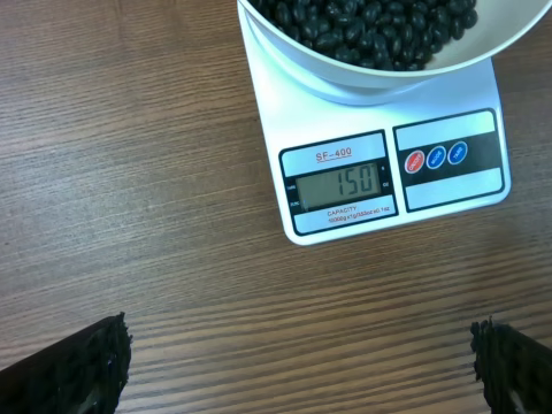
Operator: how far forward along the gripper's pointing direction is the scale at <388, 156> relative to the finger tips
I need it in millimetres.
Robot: 155 millimetres more.
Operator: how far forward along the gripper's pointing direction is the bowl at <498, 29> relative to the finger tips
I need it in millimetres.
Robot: 129 millimetres more.
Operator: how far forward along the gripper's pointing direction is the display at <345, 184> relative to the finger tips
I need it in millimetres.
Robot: 148 millimetres more.
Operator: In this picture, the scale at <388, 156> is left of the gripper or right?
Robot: Right for the scale at <388, 156>.
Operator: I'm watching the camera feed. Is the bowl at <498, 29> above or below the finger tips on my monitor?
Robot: In the picture, the bowl at <498, 29> is above the finger tips.
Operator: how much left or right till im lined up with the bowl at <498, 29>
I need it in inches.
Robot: Looks like 3.6 inches to the right.
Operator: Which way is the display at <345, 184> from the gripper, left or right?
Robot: right
